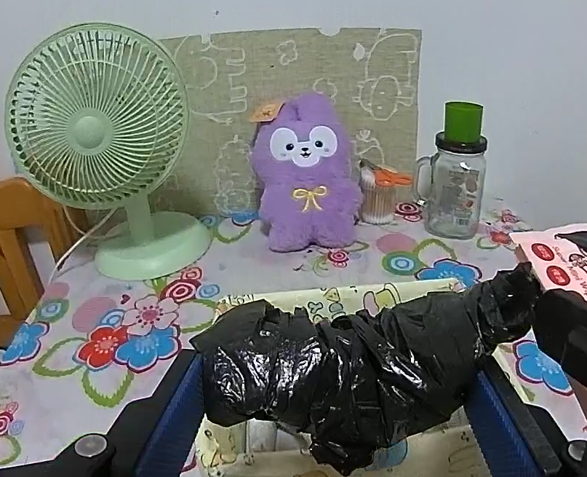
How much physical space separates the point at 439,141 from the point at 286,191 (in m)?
0.216

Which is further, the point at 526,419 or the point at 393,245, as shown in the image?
the point at 393,245

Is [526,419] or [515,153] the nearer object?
[526,419]

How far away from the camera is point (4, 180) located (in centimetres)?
66.4

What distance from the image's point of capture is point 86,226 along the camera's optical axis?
70.8 centimetres

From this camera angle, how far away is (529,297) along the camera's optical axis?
0.349ft

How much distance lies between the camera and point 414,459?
218 millimetres

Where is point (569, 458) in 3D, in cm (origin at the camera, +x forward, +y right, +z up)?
(6.0, 4.7, -3.9)

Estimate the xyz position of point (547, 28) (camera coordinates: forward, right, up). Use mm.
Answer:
(601, 416, 354)

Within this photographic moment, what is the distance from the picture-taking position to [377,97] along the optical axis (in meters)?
0.654

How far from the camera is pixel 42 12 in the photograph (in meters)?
0.554

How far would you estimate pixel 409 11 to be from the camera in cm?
59.3

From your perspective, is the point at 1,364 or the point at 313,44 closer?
the point at 1,364

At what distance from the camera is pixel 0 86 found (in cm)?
59.6

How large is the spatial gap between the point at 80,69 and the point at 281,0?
317mm

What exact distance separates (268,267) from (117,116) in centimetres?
26.6

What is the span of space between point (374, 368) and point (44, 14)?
71.8 cm

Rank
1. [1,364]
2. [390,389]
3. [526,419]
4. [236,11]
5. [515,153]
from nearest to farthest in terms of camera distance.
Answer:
[526,419]
[390,389]
[1,364]
[236,11]
[515,153]

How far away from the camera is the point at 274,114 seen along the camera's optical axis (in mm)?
615

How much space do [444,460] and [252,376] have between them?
17.2 centimetres

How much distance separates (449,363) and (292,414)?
1.69 inches

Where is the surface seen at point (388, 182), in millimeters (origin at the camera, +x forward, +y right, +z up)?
(606, 131, 78)

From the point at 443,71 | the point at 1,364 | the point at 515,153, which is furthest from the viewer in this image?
the point at 515,153
